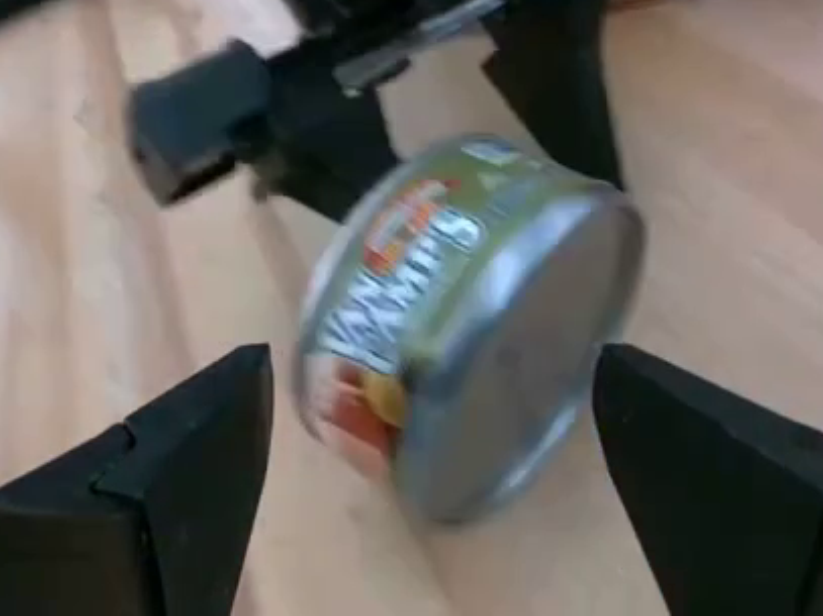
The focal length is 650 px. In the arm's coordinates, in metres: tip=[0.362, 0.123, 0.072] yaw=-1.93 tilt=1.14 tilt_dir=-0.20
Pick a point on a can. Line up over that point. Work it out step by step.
Can: pixel (466, 334)
Spot straight below the gripper: (442, 390)
Gap right in the picture ~ 0.006 m
Gap up in the picture ~ 0.007 m
Picture right, in the arm's axes = (cos(yaw), sin(yaw)) = (cos(-1.93), sin(-1.93)) = (-0.352, -0.936)
Picture up, in the arm's axes = (-sin(yaw), cos(yaw)) = (0.936, -0.352)
Move = gap right * picture right + gap up * picture up = 0.006 * (-0.352, -0.936) + 0.007 * (0.936, -0.352) = (0.004, -0.008) m
New position = tip + move = (0.362, 0.123) + (0.004, -0.008) = (0.366, 0.115) m
Length of the move = sqrt(0.004**2 + (-0.008)**2) = 0.009 m
Already lined up (within 0.02 m)? 0.009 < 0.02, so yes
